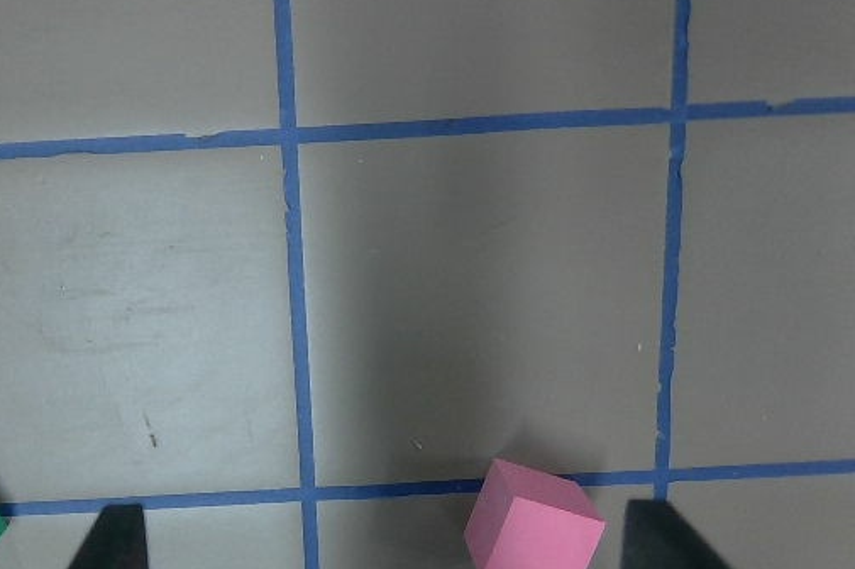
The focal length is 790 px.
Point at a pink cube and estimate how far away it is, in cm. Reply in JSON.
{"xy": [534, 530], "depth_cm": 47.0}
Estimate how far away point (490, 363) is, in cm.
50.9
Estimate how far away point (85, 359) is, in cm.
50.8
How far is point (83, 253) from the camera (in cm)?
49.3
